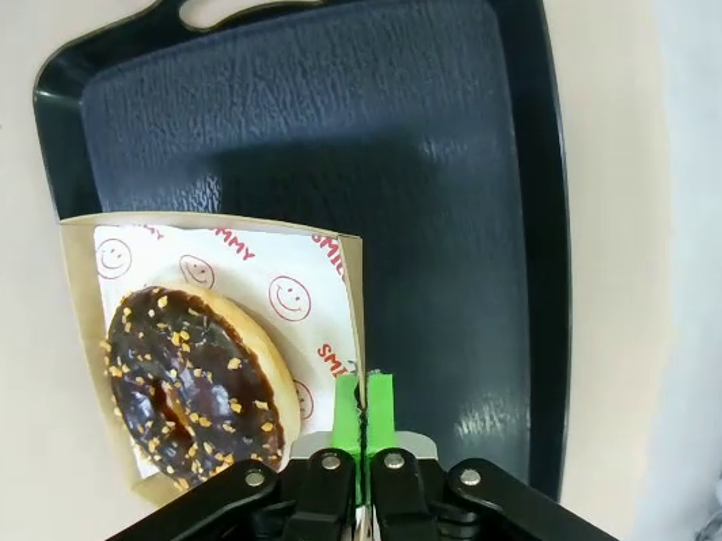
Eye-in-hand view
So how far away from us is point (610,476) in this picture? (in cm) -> 33.1 cm
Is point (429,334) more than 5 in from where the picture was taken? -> yes
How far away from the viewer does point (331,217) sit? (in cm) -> 27.1 cm
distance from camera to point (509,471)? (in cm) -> 32.5 cm
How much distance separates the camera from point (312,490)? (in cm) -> 9.1 cm
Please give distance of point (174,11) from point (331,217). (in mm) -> 144 mm
